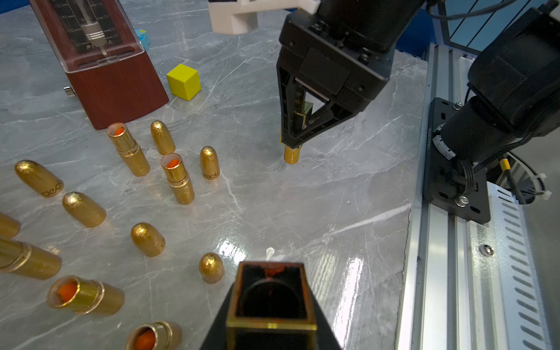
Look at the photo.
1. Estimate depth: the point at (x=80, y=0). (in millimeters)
186 mm
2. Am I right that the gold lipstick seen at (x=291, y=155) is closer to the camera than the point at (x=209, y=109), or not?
yes
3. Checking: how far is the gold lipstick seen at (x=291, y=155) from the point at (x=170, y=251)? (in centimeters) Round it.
15 cm
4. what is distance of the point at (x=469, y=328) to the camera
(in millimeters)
206 mm
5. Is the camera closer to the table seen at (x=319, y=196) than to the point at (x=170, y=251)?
no
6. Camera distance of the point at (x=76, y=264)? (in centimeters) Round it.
18 cm
